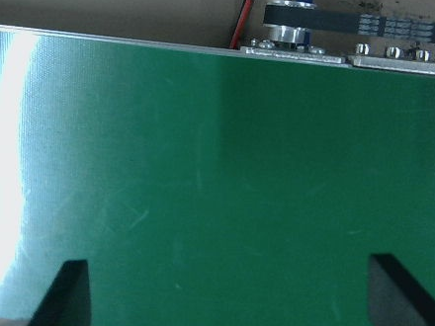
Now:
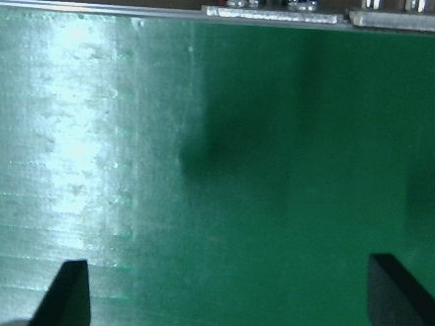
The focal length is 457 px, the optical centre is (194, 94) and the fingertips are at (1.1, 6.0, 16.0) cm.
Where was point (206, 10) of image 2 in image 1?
[245, 50]
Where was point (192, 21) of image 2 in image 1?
[226, 56]
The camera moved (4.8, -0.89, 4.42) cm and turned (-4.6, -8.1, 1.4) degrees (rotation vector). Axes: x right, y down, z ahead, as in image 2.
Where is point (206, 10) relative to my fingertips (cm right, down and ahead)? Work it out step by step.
In image 1: (245, 50)
Lens distortion: small
Corrected for the turn = (245, 50) rotated by (4.6, 8.1, -1.4) degrees = (311, 9)
Disparity in x = 311 - 206 = 105 px
Pixels from centre = 311 - 194 = 117 px
Depth = (focal length * move right - pixels from centre * move ahead) / disparity = (457 * 4.8 - 117 * 4.42) / 105 = (2193.6 - 517.14) / 105 = 1676.46 / 105 = 16.0 cm
Right of the camera = (x - centre x) * depth / focal length = (206 - 194) * 16.0 / 457 = 0.4 cm
Down from the camera = (y - centre y) * depth / focal length = (10 - 94) * 16.0 / 457 = -2.9 cm
From the fingertips = (right, down, depth) - fingertips = (0.4, -2.9, 16.0) - (1.1, 6.0, 16.0) = (-0.7, -8.9, 0.0) cm
Would the fingertips close on that exact spot? no
